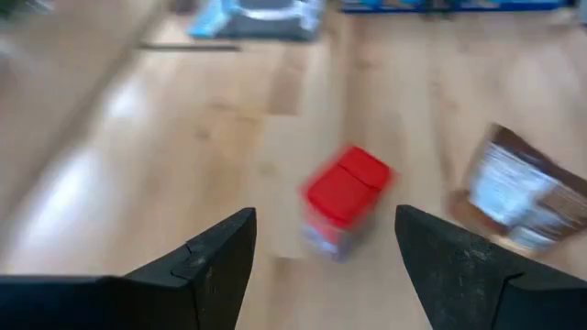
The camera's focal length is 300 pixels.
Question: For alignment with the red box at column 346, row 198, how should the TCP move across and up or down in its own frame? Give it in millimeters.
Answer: 26 millimeters right and 38 millimeters down.

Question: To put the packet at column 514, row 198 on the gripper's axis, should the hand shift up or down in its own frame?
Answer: Down.

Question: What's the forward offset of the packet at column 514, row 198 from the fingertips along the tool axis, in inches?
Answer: Around 3.8 inches.

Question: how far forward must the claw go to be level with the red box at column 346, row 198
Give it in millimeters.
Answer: Around 98 millimeters.

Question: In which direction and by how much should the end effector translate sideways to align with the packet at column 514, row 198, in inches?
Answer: 5.8 inches right.

